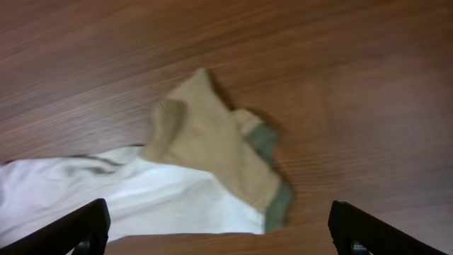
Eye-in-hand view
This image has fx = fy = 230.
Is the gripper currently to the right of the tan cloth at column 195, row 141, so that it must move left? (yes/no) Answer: Yes
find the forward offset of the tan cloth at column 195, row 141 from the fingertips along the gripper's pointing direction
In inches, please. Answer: 4.8 in
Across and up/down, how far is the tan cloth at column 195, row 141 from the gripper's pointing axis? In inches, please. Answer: Left 1.1 in; down 1.3 in
